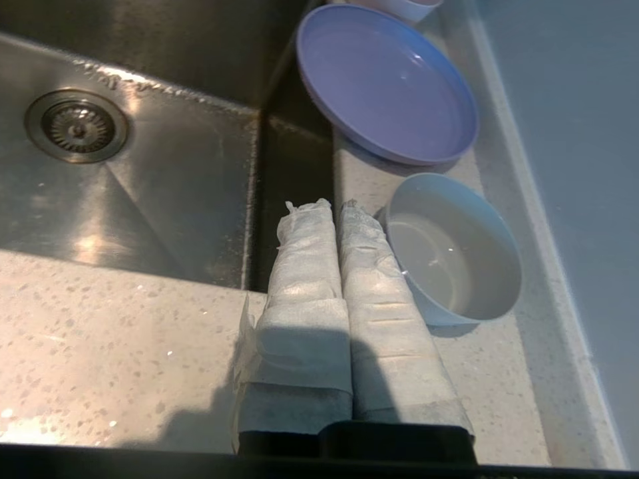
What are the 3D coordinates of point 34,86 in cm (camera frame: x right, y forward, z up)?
(-36.7, 52.7, 19.8)

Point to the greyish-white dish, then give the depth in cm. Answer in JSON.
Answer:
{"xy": [451, 252], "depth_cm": 37.6}

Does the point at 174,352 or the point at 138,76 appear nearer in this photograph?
the point at 174,352

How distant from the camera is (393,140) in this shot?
39.2 centimetres

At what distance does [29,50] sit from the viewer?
1.788ft

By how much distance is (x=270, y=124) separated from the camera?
0.62 m

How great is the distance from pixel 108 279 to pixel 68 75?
1.477 feet

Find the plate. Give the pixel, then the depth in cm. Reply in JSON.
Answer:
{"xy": [385, 82], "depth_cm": 43.3}

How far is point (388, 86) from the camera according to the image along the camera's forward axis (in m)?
0.43

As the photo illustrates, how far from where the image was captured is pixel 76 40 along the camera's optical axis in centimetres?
55.0

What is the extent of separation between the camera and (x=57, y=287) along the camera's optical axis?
9.05 inches

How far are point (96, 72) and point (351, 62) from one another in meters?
0.38

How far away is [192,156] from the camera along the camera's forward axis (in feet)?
1.91

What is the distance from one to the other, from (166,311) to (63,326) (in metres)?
0.06

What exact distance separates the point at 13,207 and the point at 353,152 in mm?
374

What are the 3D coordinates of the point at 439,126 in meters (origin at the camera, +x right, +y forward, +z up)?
(0.117, 0.427, 0.111)

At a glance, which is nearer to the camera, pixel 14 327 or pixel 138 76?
pixel 14 327

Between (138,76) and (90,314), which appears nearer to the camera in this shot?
(90,314)

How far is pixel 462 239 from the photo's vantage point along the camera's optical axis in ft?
1.23
